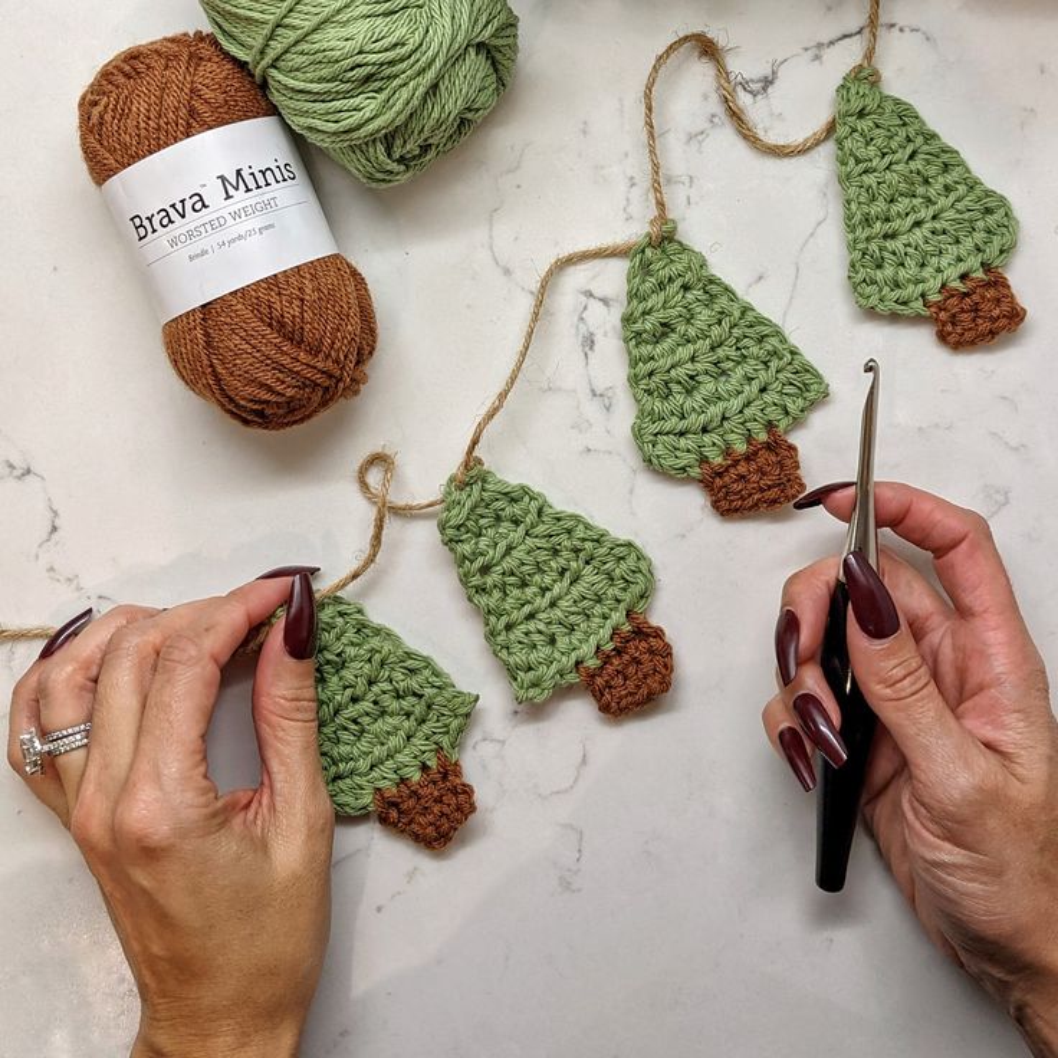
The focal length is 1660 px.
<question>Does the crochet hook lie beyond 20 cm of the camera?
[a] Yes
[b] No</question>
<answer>a</answer>
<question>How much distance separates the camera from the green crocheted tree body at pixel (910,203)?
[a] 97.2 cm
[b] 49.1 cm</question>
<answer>b</answer>
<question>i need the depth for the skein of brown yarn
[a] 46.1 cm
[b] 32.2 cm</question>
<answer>a</answer>
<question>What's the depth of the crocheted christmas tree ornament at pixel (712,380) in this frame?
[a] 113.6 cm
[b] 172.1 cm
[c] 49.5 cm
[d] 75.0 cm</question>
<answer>c</answer>
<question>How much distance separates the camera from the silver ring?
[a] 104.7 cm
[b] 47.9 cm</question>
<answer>b</answer>
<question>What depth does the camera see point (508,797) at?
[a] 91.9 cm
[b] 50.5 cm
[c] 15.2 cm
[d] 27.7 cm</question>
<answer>b</answer>
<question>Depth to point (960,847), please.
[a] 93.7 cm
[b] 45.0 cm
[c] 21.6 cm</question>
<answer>b</answer>
